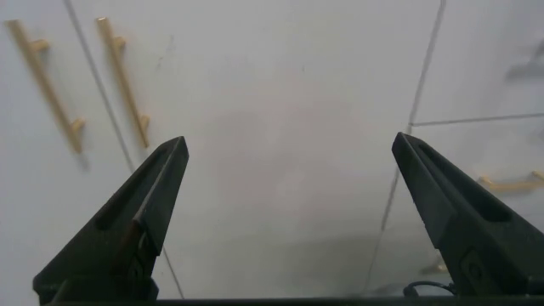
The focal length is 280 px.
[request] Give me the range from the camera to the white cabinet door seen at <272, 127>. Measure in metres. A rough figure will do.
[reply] around 0.37 m
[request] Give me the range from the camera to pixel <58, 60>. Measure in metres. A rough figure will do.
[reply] around 0.28 m
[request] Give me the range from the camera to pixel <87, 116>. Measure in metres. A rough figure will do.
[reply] around 0.32 m
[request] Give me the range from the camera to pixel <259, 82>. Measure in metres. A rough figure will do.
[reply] around 0.33 m
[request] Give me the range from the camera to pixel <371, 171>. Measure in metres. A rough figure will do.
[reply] around 0.43 m
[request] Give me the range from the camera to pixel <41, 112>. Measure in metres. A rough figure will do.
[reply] around 0.31 m
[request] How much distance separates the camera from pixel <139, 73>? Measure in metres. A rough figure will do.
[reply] around 0.30 m
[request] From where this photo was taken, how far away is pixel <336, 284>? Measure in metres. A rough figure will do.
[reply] around 0.63 m
